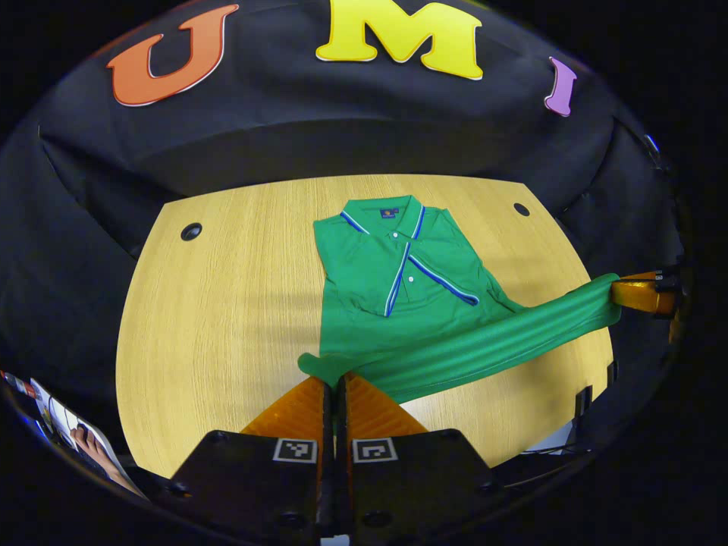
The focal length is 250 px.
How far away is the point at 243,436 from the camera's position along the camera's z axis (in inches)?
2.18

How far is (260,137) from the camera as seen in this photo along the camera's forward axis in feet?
1.032

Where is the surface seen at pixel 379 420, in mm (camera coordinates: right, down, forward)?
(8, 71, 86)

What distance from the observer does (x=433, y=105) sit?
0.916ft

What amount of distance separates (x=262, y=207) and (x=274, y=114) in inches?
7.30

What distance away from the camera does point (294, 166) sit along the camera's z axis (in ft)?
1.284

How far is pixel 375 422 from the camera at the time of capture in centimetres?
8.4

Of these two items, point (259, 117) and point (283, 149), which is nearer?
point (259, 117)

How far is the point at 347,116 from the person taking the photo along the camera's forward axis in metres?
0.305

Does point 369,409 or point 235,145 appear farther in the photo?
point 235,145

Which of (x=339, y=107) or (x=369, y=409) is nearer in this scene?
(x=369, y=409)

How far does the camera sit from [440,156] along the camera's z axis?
1.299ft

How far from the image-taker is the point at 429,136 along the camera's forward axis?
0.348 m

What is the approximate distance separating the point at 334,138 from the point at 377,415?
417 millimetres

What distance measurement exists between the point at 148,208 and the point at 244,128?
34.4cm

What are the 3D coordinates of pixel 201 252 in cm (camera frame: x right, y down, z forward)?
(-26.0, -3.9, 32.6)

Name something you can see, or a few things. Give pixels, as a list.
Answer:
- green polo shirt (397, 277)
- collar (386, 212)
- pale wood-grain table (219, 303)

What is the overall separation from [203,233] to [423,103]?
0.438m
